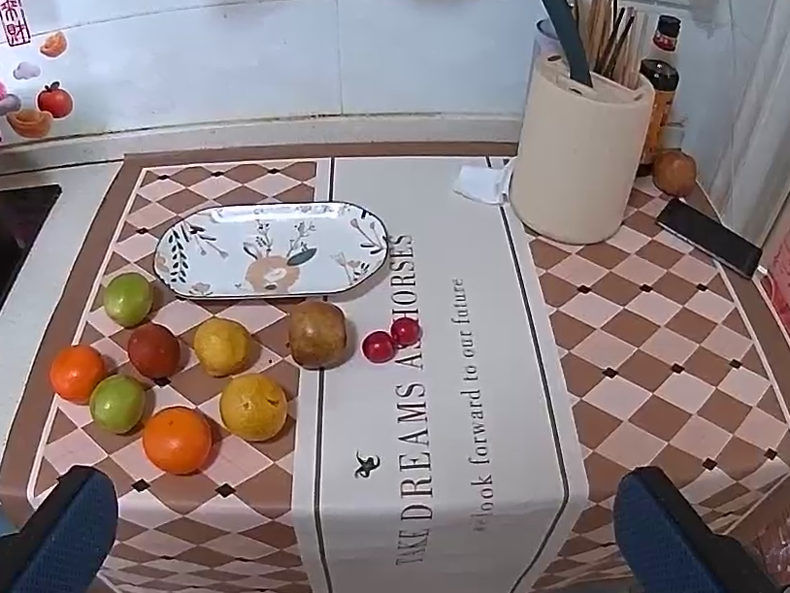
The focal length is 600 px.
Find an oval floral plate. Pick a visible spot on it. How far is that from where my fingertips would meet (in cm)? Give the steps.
Where the fingertips would meet: pixel (369, 464), depth ≈ 12.9 cm
Oval floral plate: pixel (328, 247), depth ≈ 71.5 cm
Ahead = object depth − fingertip depth = 71.5 − 12.9 = 58.6 cm
Right of the fingertips ≈ -4.4 cm
Down from the fingertips ≈ -9.9 cm
Distance = √(ahead² + right² + down²) = √(58.6² + (-4.4)² + (-9.9)²) = 59.6 cm
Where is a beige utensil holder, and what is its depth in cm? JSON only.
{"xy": [581, 137], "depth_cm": 61.6}
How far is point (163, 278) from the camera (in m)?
0.660
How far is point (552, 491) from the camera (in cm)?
50.6
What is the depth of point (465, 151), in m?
0.861
